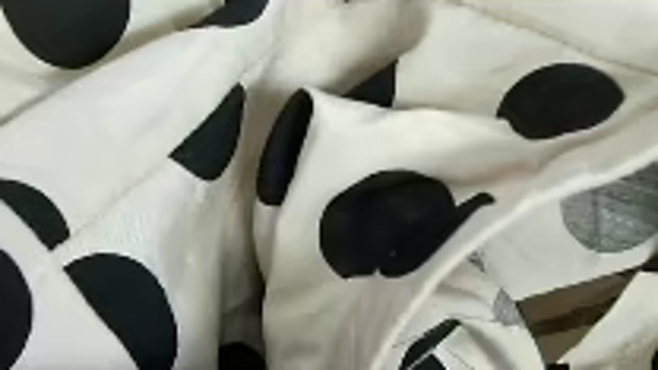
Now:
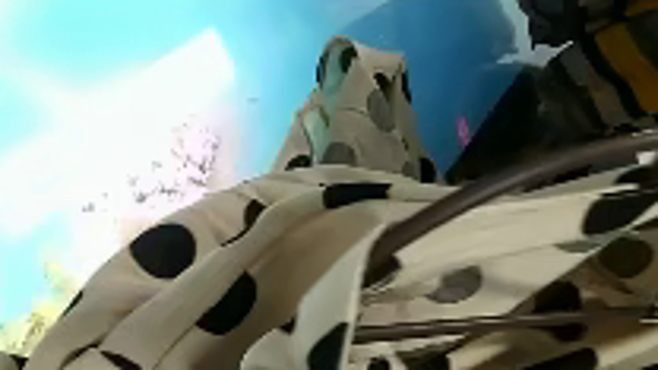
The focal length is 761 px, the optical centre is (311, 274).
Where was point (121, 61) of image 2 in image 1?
out of view
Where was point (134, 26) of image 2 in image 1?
out of view
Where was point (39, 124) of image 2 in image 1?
out of view
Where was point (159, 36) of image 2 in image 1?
out of view
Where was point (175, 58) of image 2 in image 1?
out of view
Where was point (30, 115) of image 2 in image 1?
out of view
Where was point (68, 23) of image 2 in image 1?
out of view
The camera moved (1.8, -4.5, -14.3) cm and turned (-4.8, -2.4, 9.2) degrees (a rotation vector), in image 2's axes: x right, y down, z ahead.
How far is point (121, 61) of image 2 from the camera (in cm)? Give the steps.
In image 1: out of view, so can't triangulate
Depth by eye ~ 35.1 cm
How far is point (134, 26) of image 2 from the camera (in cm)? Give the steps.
In image 1: out of view, so can't triangulate
Depth by eye ~ 35.6 cm
